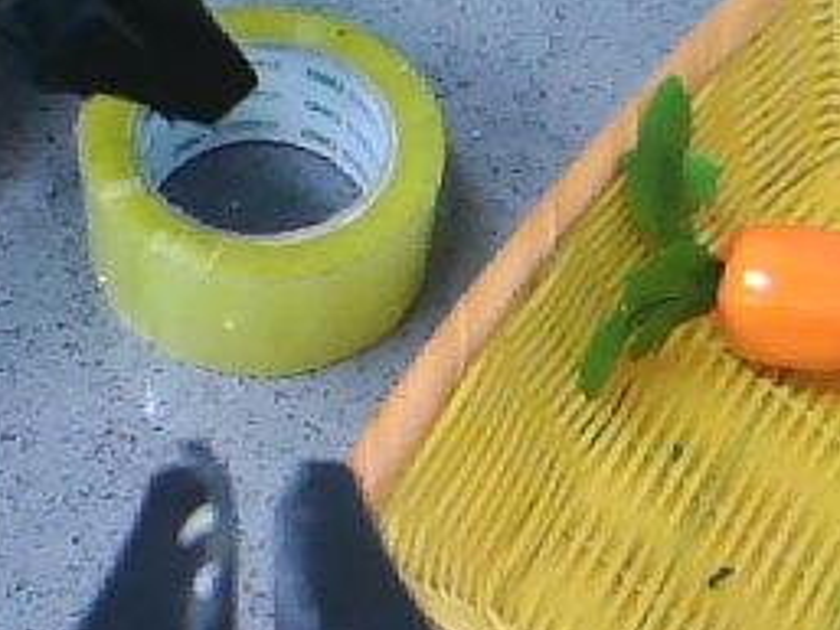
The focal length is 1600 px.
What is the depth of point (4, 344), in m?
0.490
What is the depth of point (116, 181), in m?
0.469
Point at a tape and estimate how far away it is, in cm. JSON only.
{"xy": [292, 301], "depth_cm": 45.7}
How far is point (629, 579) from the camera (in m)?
0.426
